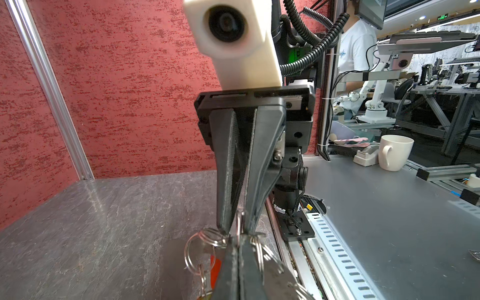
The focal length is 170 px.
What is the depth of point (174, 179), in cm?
63.3
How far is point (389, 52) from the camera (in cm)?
53.5
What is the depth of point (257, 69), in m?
0.124
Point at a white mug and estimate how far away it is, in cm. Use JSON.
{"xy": [395, 145], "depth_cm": 54.5}
